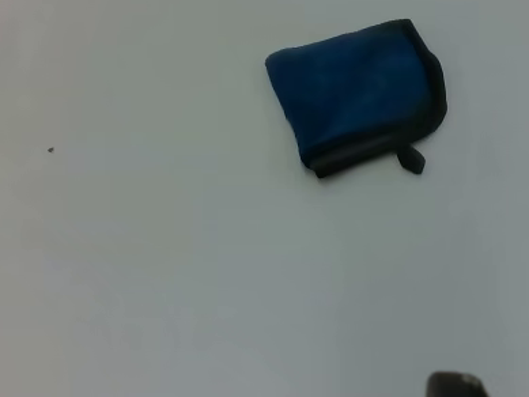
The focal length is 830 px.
Measured across, the dark blue rag comes to 11 cm.
The dark blue rag is at a depth of 57 cm.
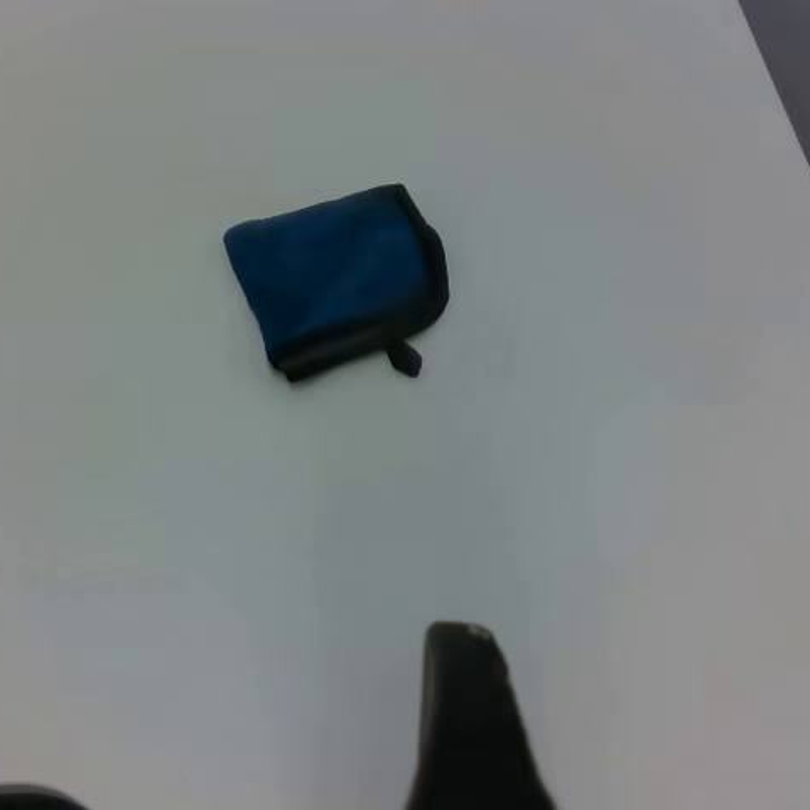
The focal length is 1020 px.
The dark blue rag is at a depth of 57 cm.
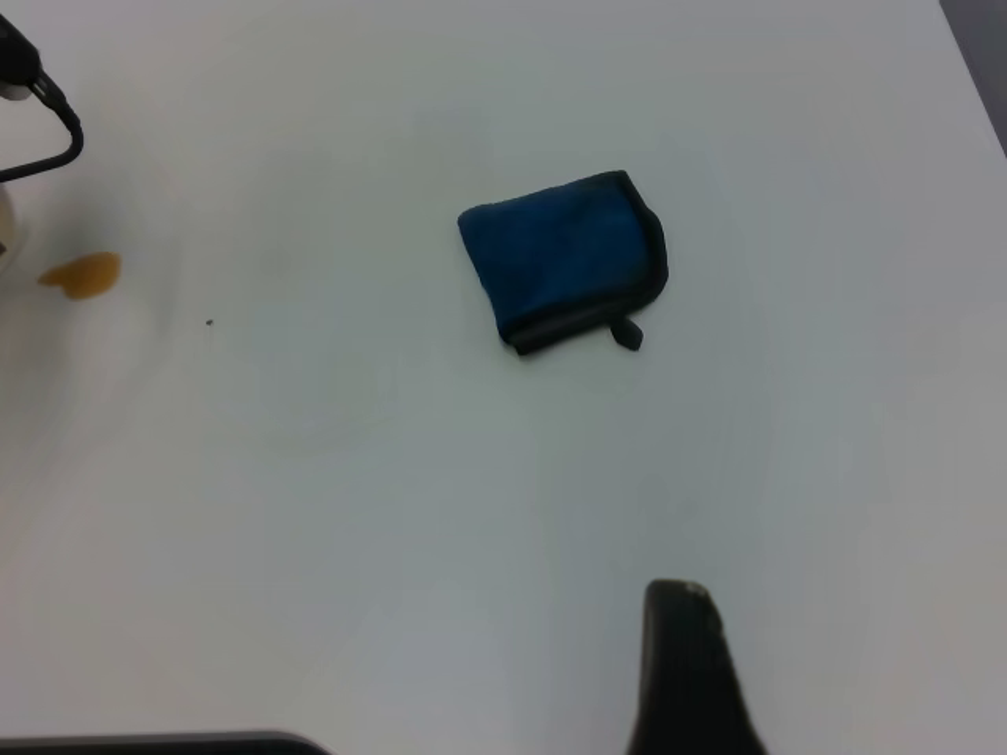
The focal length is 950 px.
The dark blue rag is at a depth of 57 cm.
